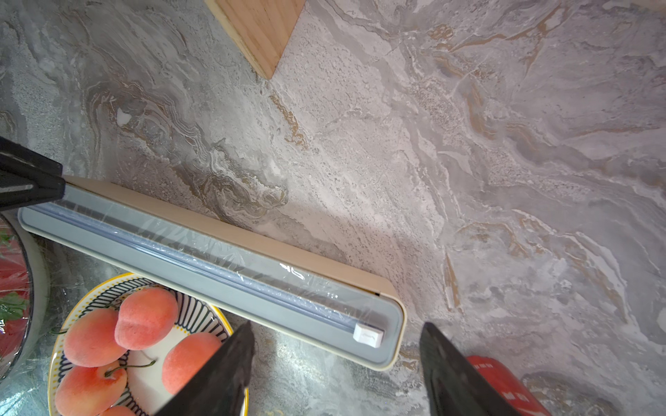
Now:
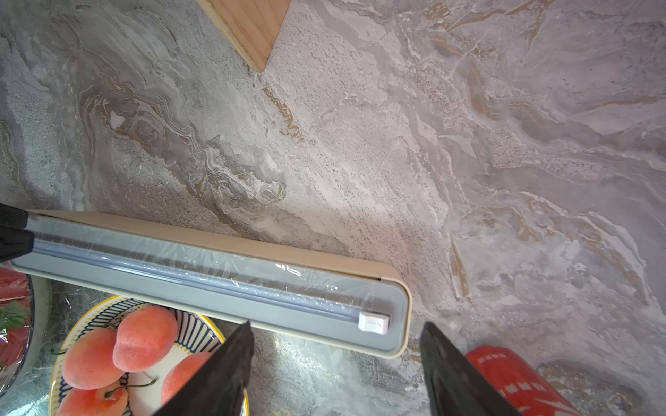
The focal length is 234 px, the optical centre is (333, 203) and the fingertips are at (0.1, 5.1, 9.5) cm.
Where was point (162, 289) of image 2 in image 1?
[168, 271]
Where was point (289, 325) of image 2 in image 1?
[288, 325]
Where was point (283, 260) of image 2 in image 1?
[287, 261]
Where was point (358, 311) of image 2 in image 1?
[355, 322]
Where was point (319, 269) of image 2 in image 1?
[322, 275]
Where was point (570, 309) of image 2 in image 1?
[555, 323]
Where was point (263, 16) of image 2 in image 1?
[273, 25]
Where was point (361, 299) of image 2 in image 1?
[359, 311]
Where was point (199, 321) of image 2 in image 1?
[200, 303]
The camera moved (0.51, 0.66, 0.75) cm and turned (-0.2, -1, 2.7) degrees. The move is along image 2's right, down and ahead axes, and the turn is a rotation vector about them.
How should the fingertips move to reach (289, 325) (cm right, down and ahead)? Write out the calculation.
Match in image 1: (288, 325)
Lens distortion: small
Corrected for the turn = (288, 325) rotated by (0.2, 1, -2.7) degrees = (298, 325)
Parallax in x = 298 - 289 = 9 px, too small to triangulate
Depth ≈ 17.7 cm
Right of the camera ≈ -3.3 cm
Down from the camera ≈ 8.6 cm
From the fingertips = (right, down, depth) - fingertips = (-3.3, 8.6, 17.7) - (0.1, 5.1, 9.5) = (-3.4, 3.5, 8.2) cm
Between the fingers? no
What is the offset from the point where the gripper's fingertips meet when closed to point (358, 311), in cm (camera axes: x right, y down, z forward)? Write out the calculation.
Match in image 1: (355, 322)
Lens distortion: small
Corrected for the turn = (355, 322) rotated by (0.2, 1, -2.7) degrees = (365, 320)
Parallax in y = 320 - 311 = 9 px, too small to triangulate
Depth ≈ 16.7 cm
Right of the camera ≈ 1.8 cm
Down from the camera ≈ 7.2 cm
From the fingertips = (right, down, depth) - fingertips = (1.8, 7.2, 16.7) - (0.1, 5.1, 9.5) = (1.7, 2.1, 7.2) cm
Between the fingers? no
